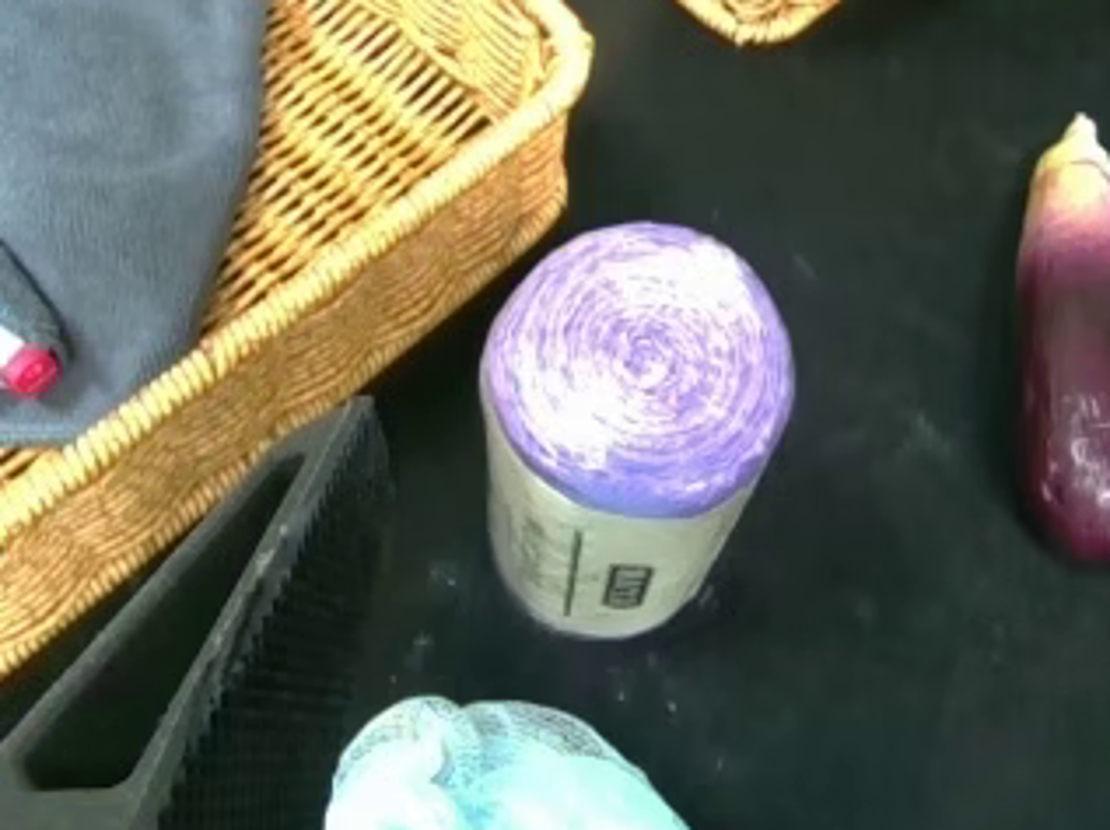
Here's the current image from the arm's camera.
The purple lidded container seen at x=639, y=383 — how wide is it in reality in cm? 6 cm
